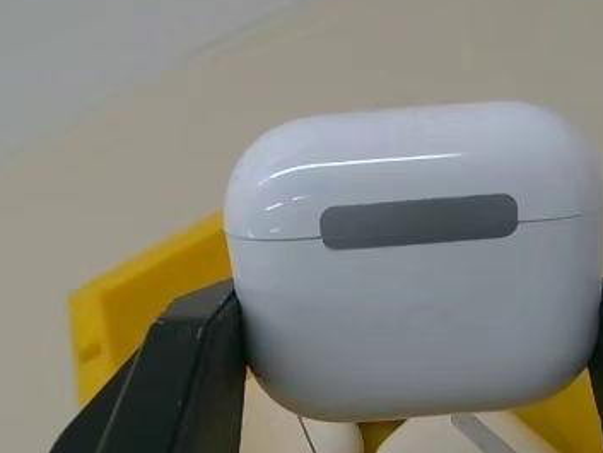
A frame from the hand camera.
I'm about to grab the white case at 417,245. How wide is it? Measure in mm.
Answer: 47 mm
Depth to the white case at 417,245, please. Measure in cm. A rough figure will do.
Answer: 8 cm
